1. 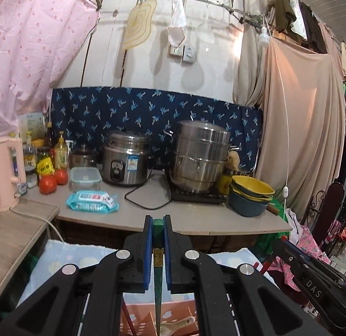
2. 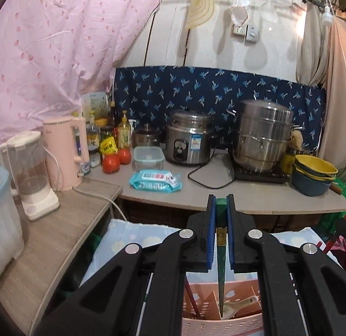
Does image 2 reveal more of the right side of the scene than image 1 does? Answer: no
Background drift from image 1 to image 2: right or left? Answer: right
